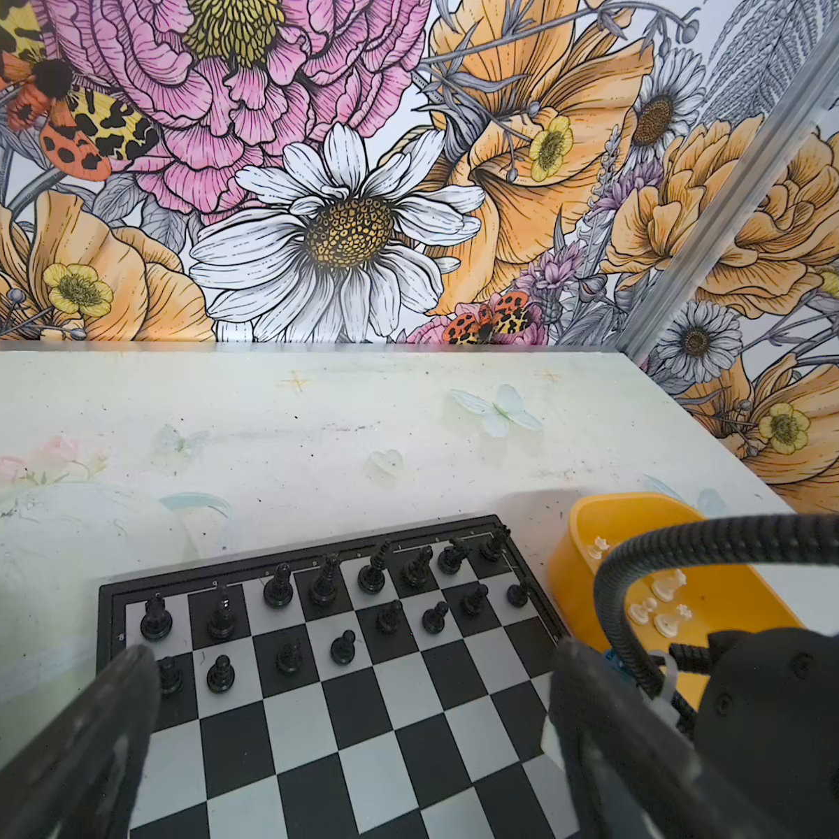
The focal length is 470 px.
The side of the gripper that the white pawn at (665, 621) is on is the right.
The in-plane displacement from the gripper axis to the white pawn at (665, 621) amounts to 26.7 centimeters right and 24.9 centimeters down.
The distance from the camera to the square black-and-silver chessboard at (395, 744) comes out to 27.6 centimeters.
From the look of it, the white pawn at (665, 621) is 40.3 centimeters from the camera.
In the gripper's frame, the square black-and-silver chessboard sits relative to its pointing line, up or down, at 20.3 centimeters down.
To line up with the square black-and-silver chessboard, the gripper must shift right.
